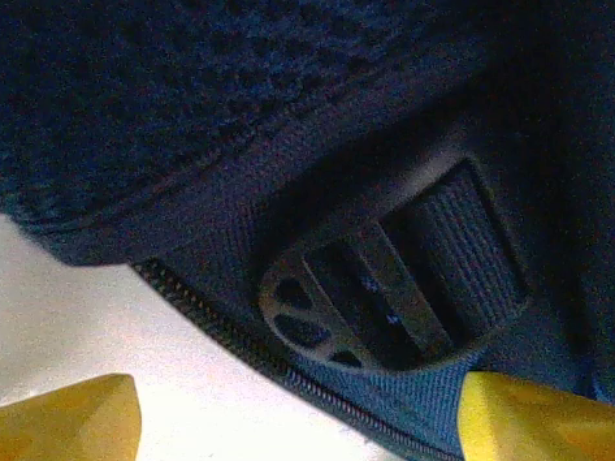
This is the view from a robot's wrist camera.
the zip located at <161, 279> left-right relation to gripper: left
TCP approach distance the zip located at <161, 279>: 0.009 m
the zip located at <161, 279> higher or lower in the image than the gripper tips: higher
